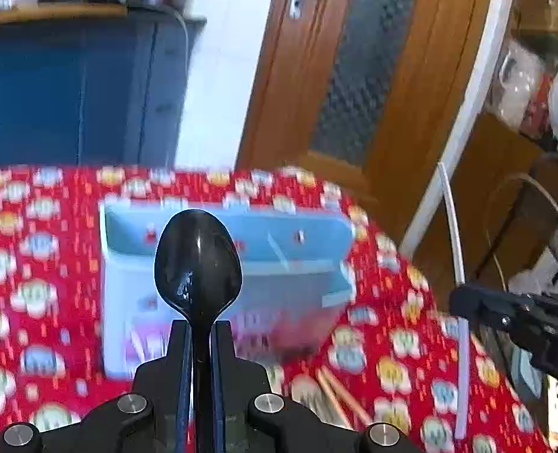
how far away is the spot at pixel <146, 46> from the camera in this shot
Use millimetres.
I'd estimate 1018 mm.
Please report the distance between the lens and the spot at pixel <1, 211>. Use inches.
It's roughly 12.9 in from the lens.
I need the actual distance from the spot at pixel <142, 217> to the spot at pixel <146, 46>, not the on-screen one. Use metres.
roughly 1.022 m
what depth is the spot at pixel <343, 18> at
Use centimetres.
Roughly 128.4 cm.
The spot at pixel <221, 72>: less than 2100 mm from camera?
yes
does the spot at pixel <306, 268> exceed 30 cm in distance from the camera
no
